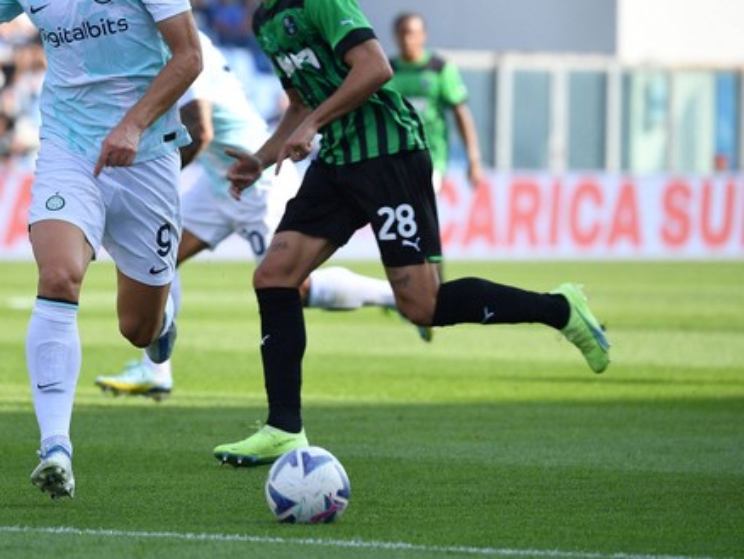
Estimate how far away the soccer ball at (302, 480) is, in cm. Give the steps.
Edges: (264, 488), (350, 488)
Real span ~ 28.5 cm
Apparent span = 350 - 264 = 86 px
Focal length ~ 4300 px
Distance = focal length * real span / apparent span = 4300 * 28.5 / 86 = 1425.0 cm
